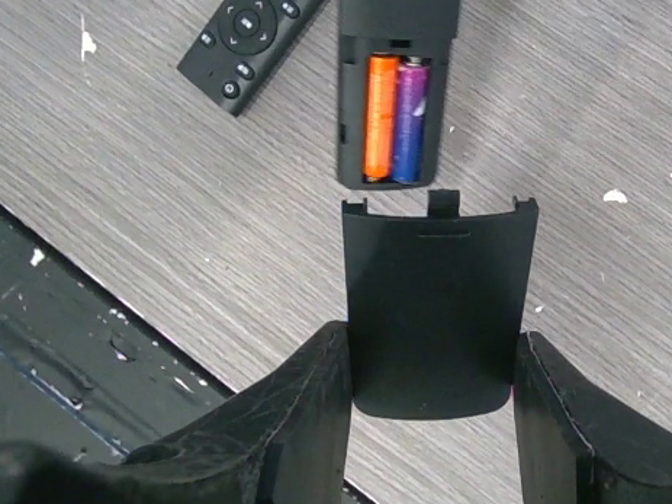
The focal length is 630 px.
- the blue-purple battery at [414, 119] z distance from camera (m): 0.211
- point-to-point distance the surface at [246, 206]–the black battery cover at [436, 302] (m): 0.212
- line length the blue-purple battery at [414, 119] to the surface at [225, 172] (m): 0.146
